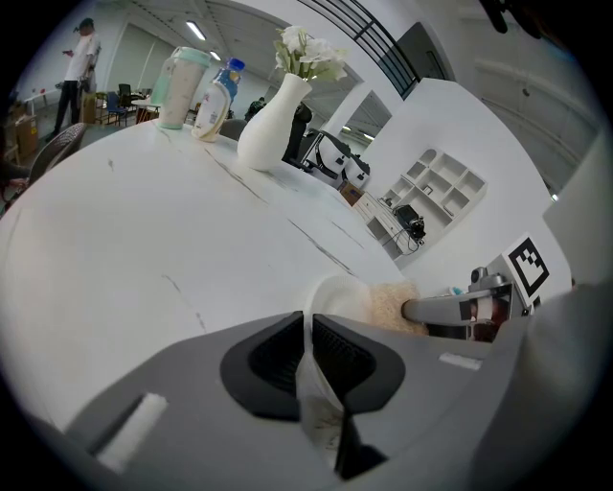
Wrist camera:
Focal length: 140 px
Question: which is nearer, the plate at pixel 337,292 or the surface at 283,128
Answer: The plate at pixel 337,292.

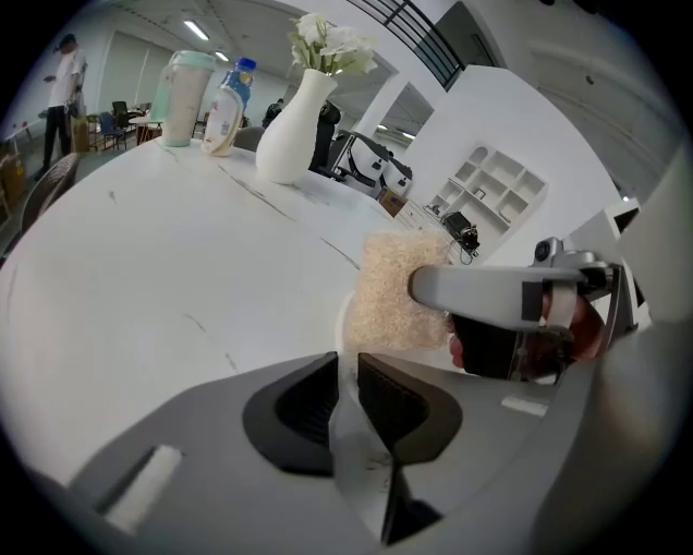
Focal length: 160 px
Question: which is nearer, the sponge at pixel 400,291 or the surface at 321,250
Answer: The sponge at pixel 400,291.

